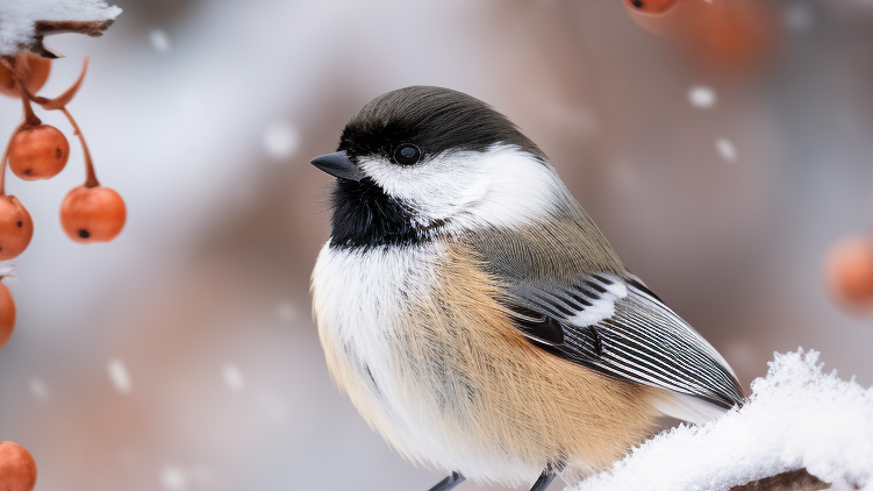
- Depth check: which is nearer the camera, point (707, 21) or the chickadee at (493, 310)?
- The chickadee at (493, 310).
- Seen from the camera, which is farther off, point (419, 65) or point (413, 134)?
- Point (419, 65).
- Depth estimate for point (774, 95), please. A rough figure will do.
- Roughly 0.30 meters.
